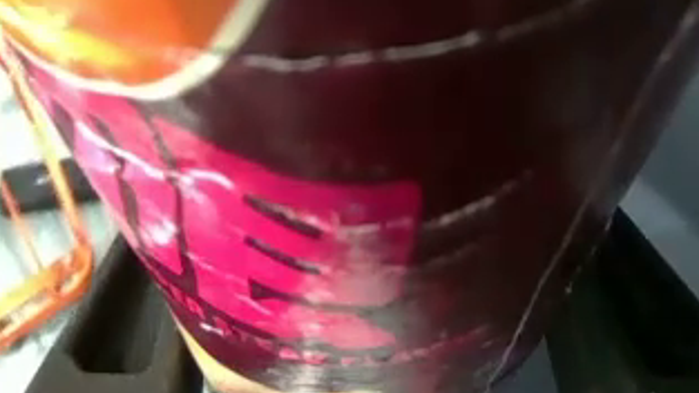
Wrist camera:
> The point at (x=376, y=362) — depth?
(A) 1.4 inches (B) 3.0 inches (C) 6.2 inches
(B) 3.0 inches
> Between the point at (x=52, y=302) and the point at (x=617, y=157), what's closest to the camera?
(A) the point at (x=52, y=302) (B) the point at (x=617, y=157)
(B) the point at (x=617, y=157)
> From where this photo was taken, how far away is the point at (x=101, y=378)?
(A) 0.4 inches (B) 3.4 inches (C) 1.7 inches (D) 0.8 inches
(B) 3.4 inches
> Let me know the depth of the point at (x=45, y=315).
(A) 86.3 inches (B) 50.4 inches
(B) 50.4 inches
